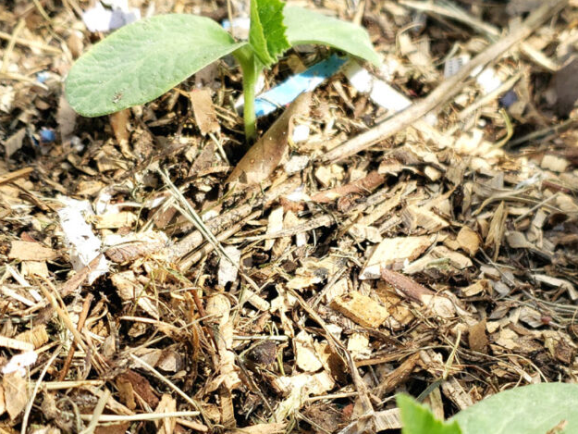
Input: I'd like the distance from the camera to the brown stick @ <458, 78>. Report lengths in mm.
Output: 342 millimetres, roughly.
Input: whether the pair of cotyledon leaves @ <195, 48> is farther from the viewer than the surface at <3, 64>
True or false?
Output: false
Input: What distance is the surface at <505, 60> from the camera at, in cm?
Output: 36.0 centimetres from the camera.
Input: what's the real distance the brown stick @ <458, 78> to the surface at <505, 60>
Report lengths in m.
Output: It comes to 0.030 metres.
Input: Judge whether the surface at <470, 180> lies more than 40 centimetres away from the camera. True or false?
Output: false
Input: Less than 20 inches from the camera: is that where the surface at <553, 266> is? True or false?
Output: true
